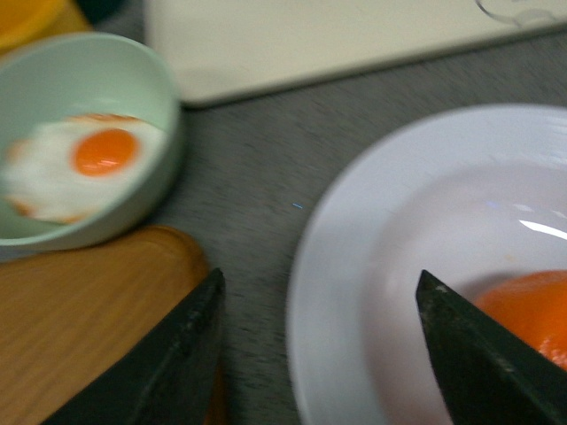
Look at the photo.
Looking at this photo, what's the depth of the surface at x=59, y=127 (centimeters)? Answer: ~22.9 cm
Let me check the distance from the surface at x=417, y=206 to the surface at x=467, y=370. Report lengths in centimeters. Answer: ~11.8 cm
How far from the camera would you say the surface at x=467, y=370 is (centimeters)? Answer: ~7.6 cm
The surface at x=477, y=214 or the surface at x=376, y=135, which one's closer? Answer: the surface at x=477, y=214
